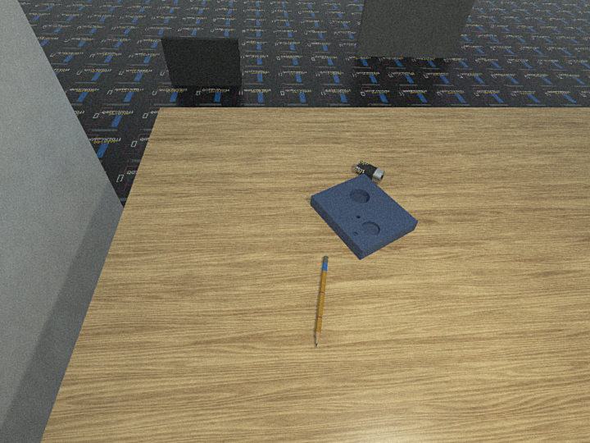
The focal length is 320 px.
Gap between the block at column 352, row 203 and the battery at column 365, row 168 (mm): 9
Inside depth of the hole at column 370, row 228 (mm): 6
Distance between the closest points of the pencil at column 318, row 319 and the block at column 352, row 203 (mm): 41
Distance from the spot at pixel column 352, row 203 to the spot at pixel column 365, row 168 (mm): 100
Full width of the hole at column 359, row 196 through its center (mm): 35
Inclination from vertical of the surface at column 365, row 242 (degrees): 90
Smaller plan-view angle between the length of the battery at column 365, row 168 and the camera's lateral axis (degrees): 36
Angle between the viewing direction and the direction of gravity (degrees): 41
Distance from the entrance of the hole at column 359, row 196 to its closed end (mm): 12
